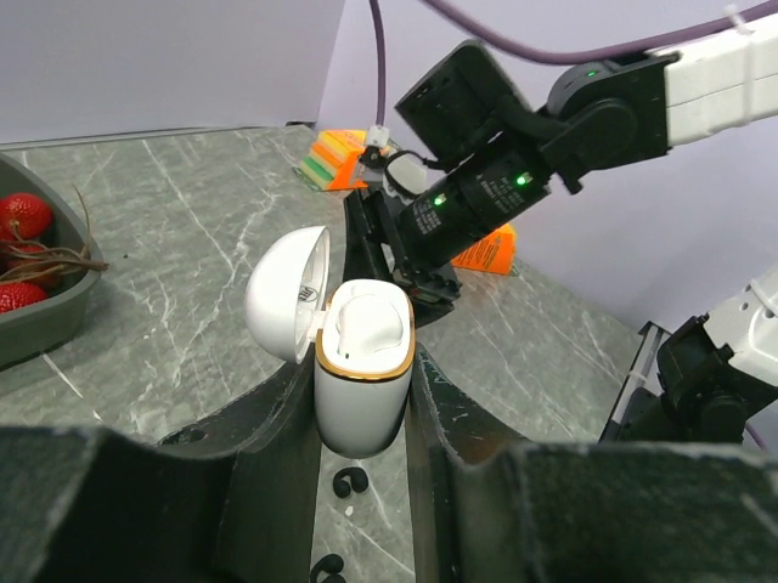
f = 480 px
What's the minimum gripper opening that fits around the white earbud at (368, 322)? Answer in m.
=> The white earbud at (368, 322): about 0.016 meters.
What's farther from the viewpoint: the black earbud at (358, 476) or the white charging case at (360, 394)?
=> I think the black earbud.
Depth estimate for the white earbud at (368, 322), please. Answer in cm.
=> About 12.0 centimeters.
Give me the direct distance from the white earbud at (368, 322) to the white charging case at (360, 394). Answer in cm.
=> I get 1.8 centimeters.
